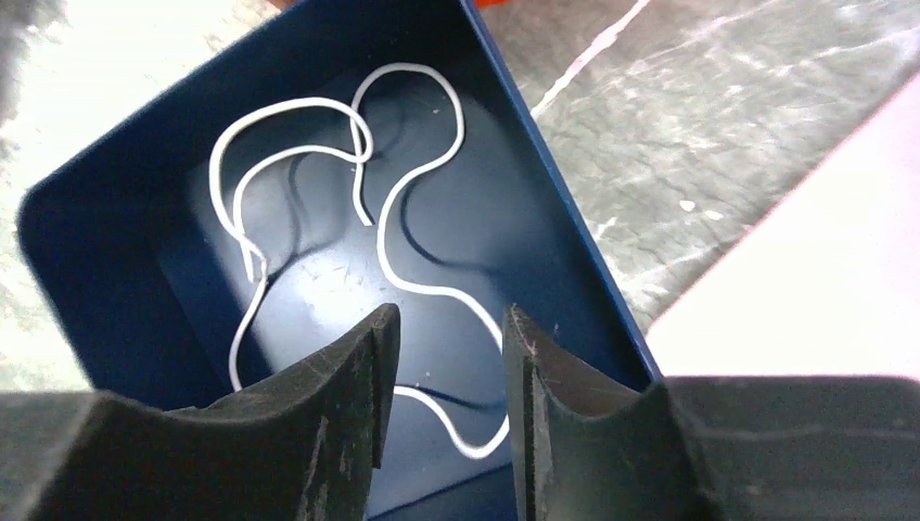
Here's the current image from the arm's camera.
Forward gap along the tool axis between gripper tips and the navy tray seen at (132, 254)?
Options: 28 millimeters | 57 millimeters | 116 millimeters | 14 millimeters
57 millimeters
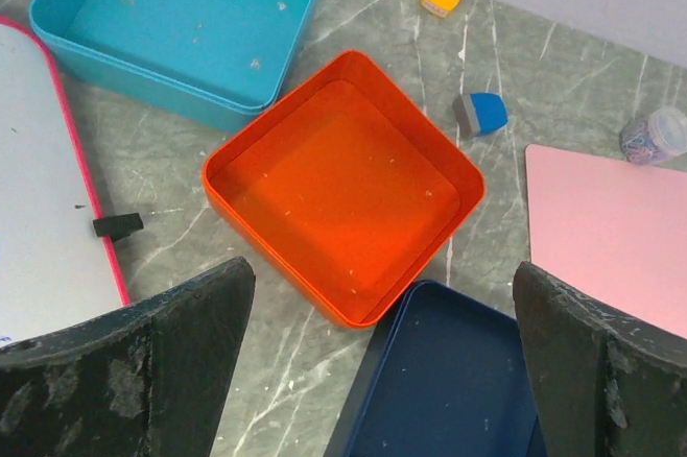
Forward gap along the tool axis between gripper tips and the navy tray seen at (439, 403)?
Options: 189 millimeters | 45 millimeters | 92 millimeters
45 millimeters
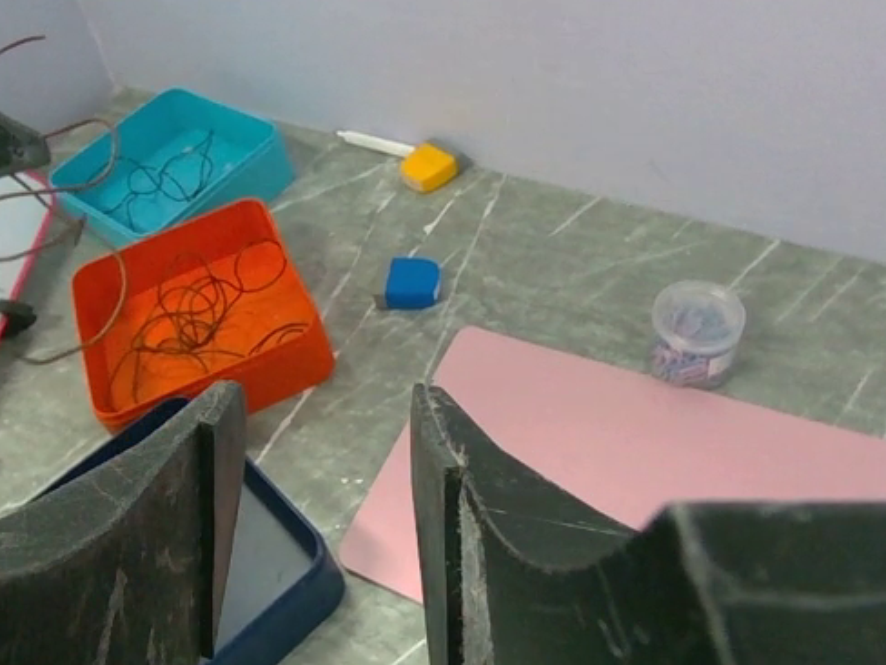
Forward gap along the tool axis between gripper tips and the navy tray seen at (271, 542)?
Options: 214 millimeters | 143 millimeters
143 millimeters
